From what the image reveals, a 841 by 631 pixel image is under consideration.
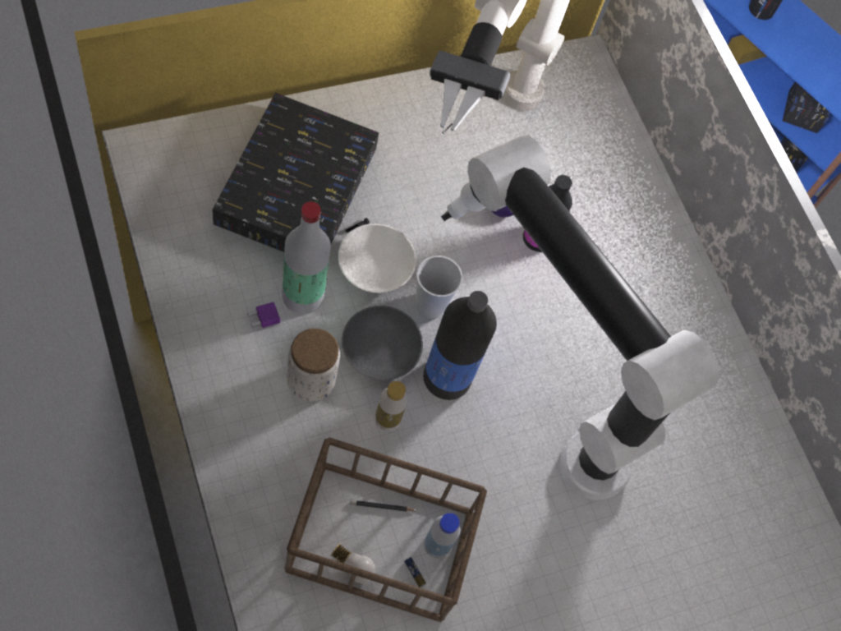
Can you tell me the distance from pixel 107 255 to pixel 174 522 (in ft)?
2.516

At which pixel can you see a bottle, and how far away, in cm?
(459, 346), 183.7 cm

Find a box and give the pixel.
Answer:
[294,172]

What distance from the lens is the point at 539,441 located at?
6.645 ft

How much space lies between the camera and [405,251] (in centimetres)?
212.8

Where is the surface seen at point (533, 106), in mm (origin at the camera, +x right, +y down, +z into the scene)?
(228, -422, 2325)

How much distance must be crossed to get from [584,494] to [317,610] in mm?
493

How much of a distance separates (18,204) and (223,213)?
131.0 centimetres

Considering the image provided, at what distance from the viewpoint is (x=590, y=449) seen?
1872 millimetres

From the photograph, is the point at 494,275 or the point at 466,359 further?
the point at 494,275

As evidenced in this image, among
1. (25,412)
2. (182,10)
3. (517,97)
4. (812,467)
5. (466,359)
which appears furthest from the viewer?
(182,10)

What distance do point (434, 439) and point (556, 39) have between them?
2.587ft

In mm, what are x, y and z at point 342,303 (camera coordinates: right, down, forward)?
(-141, -22, 2091)

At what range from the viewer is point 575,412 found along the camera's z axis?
2.059 meters

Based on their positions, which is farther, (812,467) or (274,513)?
(812,467)

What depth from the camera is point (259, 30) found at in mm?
2153

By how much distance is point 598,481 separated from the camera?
77.54 inches

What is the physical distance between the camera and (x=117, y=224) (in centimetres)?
258.6

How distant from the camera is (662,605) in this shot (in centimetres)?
192.6
